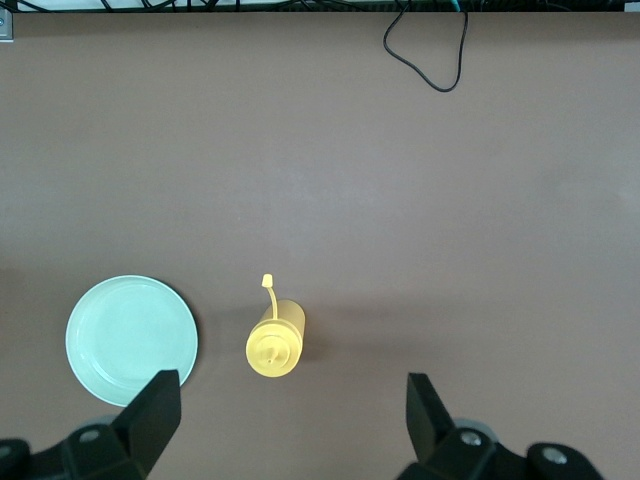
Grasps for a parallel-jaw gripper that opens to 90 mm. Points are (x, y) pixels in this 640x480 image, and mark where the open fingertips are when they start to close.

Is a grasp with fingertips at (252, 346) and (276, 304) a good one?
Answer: No

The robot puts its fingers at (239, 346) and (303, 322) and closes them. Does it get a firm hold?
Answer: Yes

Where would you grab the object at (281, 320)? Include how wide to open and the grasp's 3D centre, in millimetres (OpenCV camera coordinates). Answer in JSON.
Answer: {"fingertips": [[241, 355], [301, 319]], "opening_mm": 82, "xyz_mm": [-60, 112, 452]}

